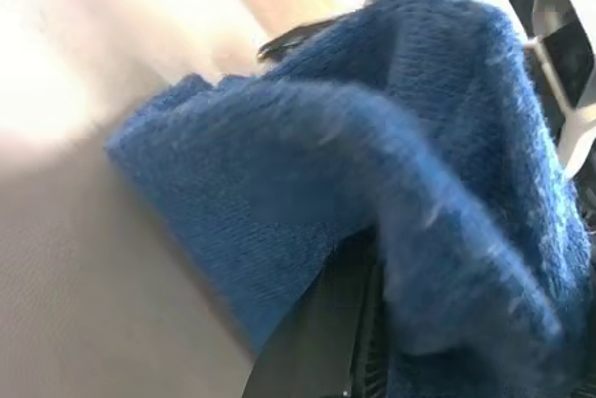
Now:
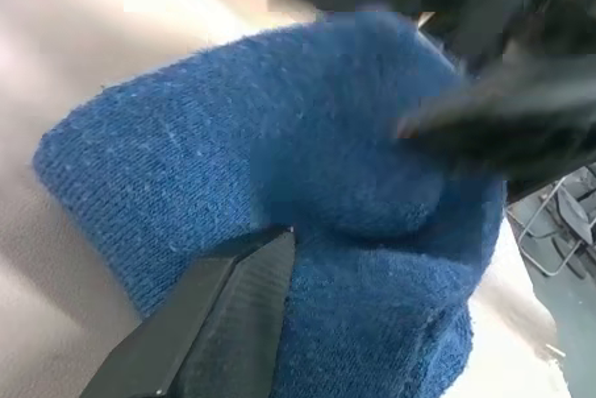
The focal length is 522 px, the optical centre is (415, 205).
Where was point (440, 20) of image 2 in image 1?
hidden
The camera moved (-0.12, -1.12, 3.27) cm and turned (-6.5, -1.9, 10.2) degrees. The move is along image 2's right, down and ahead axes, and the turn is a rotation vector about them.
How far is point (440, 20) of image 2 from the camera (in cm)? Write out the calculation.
Same point in image 1: hidden, so can't triangulate
Estimated depth ≈ 16.6 cm
